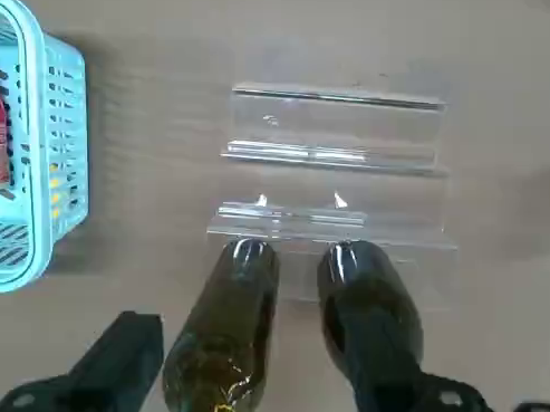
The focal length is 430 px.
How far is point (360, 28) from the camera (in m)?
0.588
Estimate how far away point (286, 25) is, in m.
0.589
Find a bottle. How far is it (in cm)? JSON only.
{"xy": [215, 364], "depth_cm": 28.1}
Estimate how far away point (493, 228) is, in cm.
63.2
